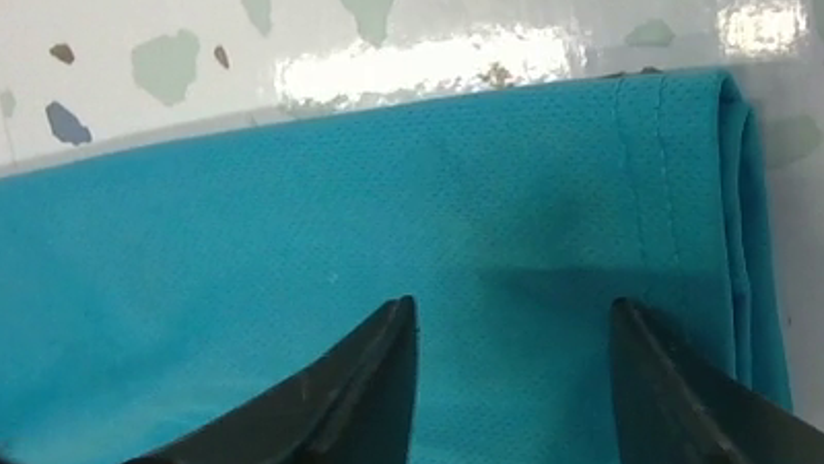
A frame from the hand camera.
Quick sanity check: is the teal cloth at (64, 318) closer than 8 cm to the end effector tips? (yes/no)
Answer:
no
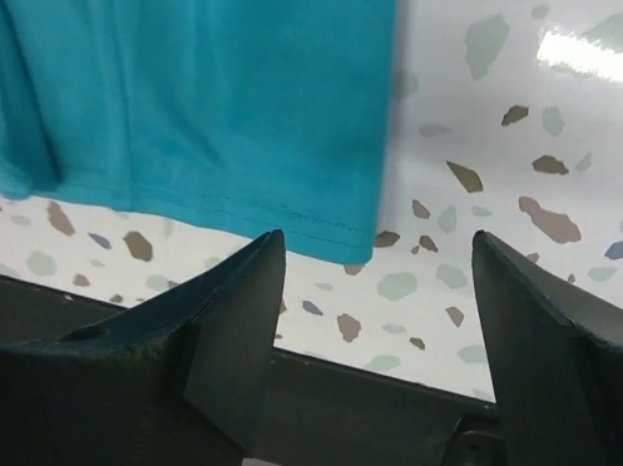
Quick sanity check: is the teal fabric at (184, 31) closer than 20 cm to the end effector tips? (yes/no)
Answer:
yes
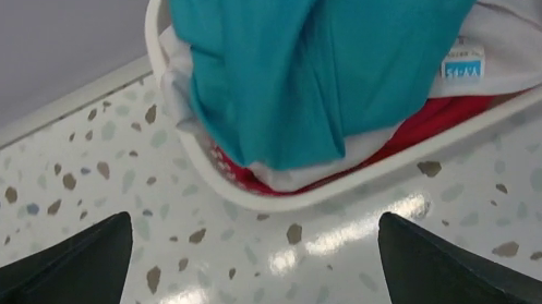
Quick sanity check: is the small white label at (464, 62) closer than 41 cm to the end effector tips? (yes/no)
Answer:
yes
